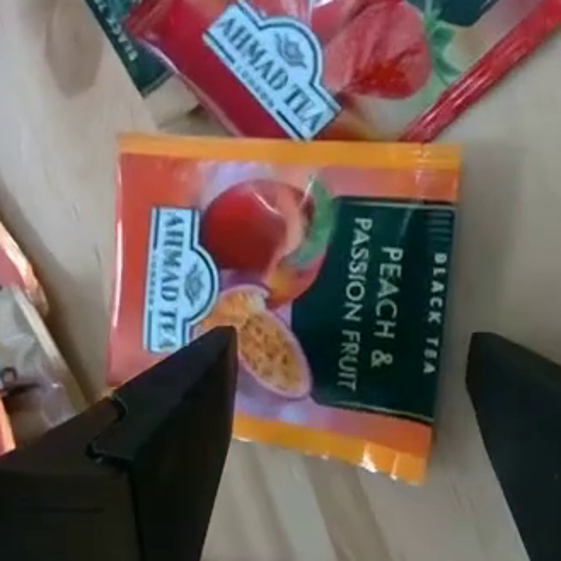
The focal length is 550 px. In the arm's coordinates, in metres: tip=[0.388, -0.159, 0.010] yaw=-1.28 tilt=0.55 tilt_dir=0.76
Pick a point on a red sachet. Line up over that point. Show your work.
Red sachet: pixel (353, 28)
Going straight down, the gripper lands at: (366, 358)
Error right in the image ≈ 0.001 m
Error up in the image ≈ 0.065 m
Image right, in the arm's axes = (cos(yaw), sin(yaw)) = (cos(-1.28), sin(-1.28)) = (0.287, -0.958)
Image up, in the arm's axes = (-sin(yaw), cos(yaw)) = (0.958, 0.287)
Move = error right × image right + error up × image up = 0.001 × (0.287, -0.958) + 0.065 × (0.958, 0.287) = (0.063, 0.018) m
Target = tip + move = (0.388, -0.159) + (0.063, 0.018) = (0.451, -0.141) m
Distance to move = √(0.063² + 0.018²) = 0.066 m
Lined up before moving (within 0.02 m)? 0.066 ≥ 0.02, so no
